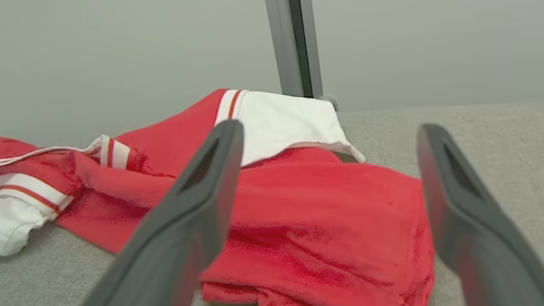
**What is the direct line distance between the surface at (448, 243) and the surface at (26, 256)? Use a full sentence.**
As the crow flies, the surface at (448, 243) to the surface at (26, 256) is 30.5 centimetres.

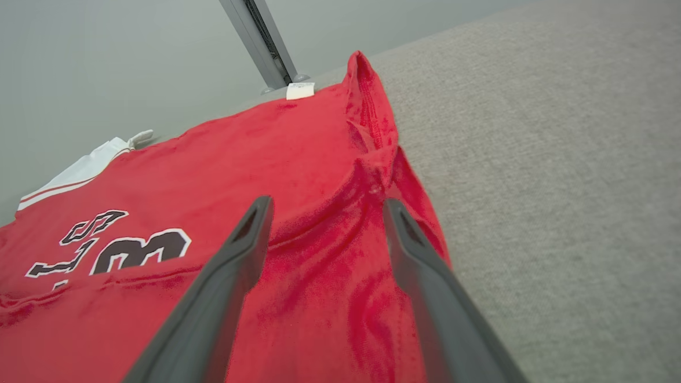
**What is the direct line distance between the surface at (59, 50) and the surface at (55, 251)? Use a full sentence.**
As the crow flies, the surface at (59, 50) to the surface at (55, 251) is 52.8 centimetres.

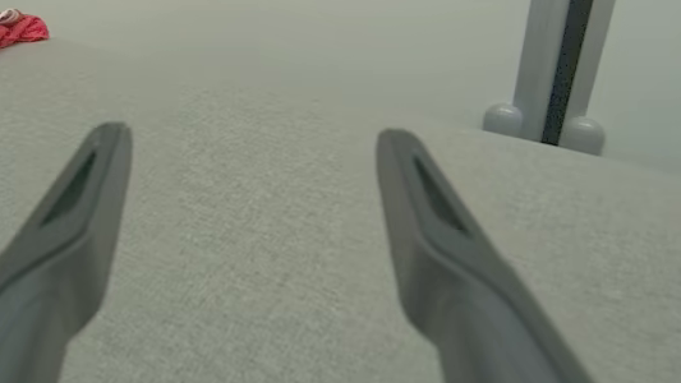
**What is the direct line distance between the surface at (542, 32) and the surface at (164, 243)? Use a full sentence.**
As the crow flies, the surface at (542, 32) to the surface at (164, 243) is 48.3 centimetres.

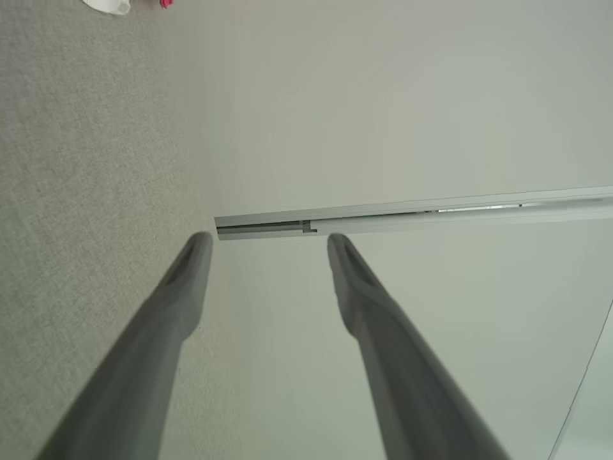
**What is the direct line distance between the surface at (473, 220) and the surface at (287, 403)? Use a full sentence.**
As the crow flies, the surface at (473, 220) to the surface at (287, 403) is 80.8 centimetres.

